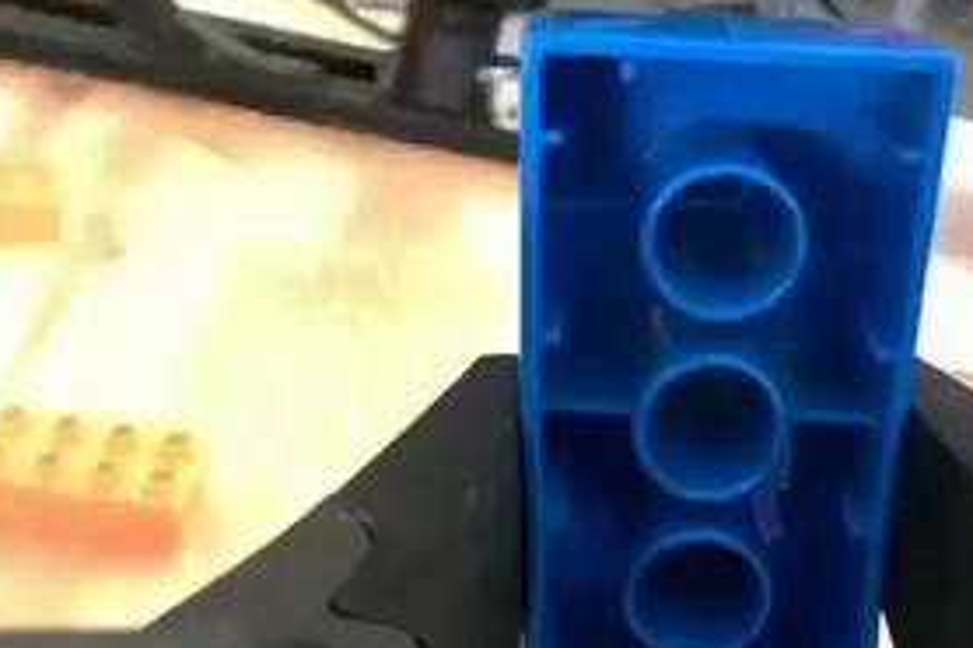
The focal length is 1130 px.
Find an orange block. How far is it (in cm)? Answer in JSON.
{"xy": [78, 481], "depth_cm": 32.6}
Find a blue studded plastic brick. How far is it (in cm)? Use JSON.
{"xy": [733, 141], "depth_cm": 8.7}
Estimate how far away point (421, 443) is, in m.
0.083
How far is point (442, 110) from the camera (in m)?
0.609
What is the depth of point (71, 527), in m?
0.330
